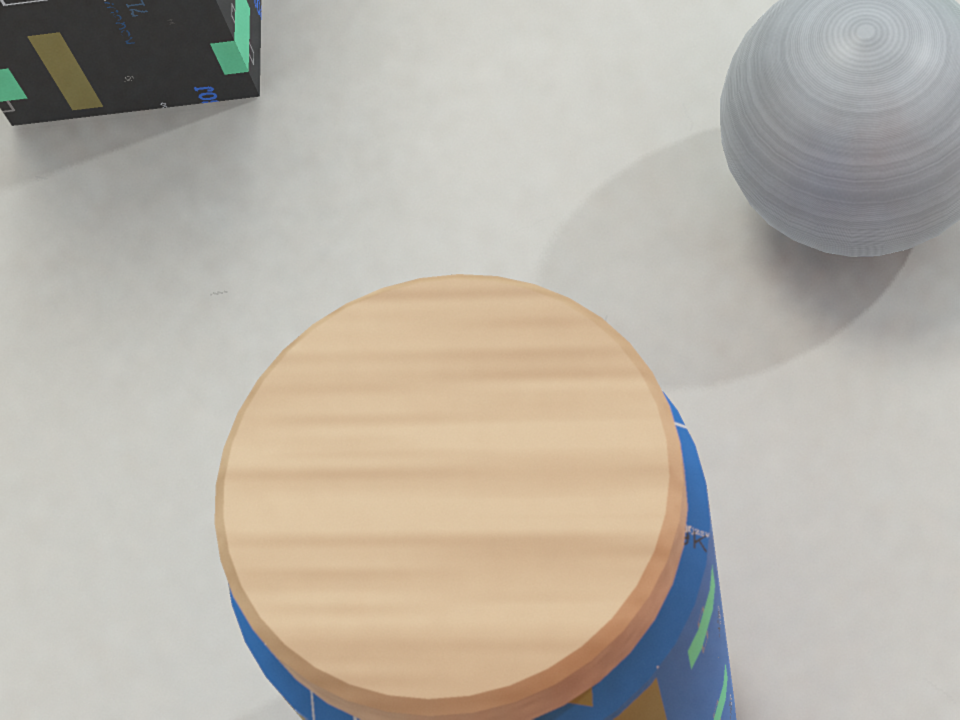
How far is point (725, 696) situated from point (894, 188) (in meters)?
0.125

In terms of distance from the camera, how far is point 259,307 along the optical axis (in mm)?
499

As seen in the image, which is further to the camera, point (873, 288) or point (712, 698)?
point (873, 288)

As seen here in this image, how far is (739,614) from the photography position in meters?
0.444

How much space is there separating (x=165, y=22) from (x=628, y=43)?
0.121m

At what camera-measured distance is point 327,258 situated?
50.2cm

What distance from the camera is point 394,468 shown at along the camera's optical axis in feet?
0.994

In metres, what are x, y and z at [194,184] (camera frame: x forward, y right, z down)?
(0.518, -0.076, -0.047)

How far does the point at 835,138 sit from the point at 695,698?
0.145m

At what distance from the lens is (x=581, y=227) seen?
1.622 ft

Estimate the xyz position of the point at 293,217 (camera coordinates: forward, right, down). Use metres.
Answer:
(0.509, -0.049, -0.037)

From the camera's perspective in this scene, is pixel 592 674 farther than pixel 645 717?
No

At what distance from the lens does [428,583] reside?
0.294m

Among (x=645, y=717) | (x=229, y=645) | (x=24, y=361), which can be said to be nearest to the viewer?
(x=645, y=717)

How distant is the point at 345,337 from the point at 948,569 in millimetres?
187

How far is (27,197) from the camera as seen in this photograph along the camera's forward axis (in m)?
0.525

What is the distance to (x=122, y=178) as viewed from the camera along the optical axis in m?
0.523
